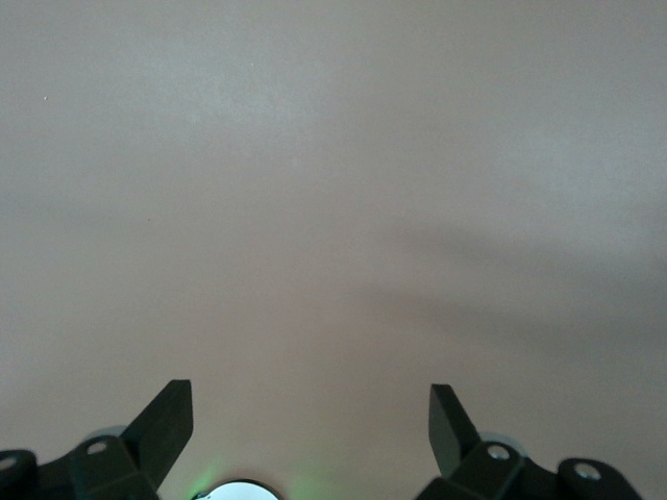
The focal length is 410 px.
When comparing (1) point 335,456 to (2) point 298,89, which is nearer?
(2) point 298,89

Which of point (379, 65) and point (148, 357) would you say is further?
point (148, 357)

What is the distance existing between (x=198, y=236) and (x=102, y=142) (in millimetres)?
182

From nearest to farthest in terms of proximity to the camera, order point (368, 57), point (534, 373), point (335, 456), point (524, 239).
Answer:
point (368, 57) < point (524, 239) < point (534, 373) < point (335, 456)

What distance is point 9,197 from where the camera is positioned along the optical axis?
576 mm

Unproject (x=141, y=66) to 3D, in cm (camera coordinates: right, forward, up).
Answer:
(-25.9, 52.9, 24.9)

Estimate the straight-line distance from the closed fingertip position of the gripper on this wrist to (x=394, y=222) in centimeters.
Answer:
42.2

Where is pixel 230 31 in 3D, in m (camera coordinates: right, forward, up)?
(-0.136, 0.516, 0.287)

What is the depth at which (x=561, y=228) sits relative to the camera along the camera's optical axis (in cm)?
55.4

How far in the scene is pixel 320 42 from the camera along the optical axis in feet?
1.69

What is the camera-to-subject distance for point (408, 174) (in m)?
0.55

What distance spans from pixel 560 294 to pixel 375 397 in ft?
1.02

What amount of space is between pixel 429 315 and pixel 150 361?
0.43 meters

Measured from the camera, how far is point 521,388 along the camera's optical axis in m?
0.61

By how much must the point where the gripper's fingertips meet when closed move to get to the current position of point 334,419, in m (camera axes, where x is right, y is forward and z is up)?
(0.006, 0.471, -0.198)

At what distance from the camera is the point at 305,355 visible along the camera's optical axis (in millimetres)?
613

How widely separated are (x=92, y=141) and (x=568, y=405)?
0.80 m

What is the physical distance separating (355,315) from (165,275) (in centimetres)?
28.7

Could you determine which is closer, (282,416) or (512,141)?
(512,141)

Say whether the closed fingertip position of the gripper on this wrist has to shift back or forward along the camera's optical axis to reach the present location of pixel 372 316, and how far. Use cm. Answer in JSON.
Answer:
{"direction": "forward", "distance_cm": 43.0}

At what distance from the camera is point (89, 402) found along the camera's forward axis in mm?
647

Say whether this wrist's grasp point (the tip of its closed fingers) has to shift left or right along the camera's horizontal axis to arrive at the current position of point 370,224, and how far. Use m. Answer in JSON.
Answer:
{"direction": "right", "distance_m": 0.057}

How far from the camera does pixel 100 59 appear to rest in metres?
0.53

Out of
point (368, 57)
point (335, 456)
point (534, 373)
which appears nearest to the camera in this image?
point (368, 57)

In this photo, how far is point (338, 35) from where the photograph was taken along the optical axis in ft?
1.68

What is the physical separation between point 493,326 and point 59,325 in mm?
657

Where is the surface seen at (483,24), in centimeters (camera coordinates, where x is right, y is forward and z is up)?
(18.4, 50.3, 28.9)
